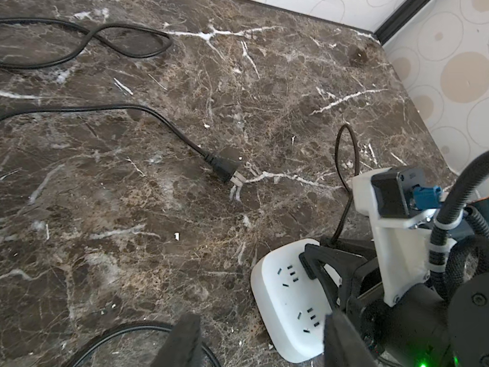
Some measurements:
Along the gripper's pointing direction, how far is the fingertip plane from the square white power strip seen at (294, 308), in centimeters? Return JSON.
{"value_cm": 15.0}
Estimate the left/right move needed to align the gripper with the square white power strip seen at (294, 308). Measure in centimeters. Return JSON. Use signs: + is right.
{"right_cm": 3.3}
